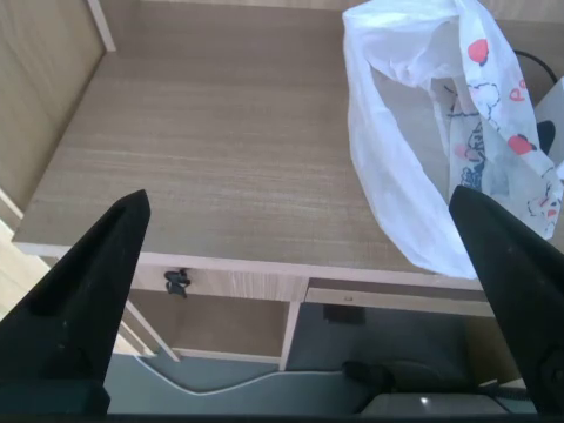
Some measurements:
Measured from the camera, the bag @ column 438, row 153 is fifty centimetres away.
Measured from the camera, the surface at column 467, row 223 is twelve centimetres away.
Measured from the camera, the surface at column 120, row 138 is forty-eight centimetres away.
Measured from the camera, the surface at column 444, row 317 is one hundred fourteen centimetres away.
Measured from the camera, the surface at column 326, row 122 is fifty-two centimetres away.
Measured from the camera, the surface at column 9, row 280 is fifty-eight centimetres away.
The surface at column 183, row 364 lies at roughly one hundred two centimetres from the camera.
The z-distance from the camera to the surface at column 310, row 374 is one hundred three centimetres.
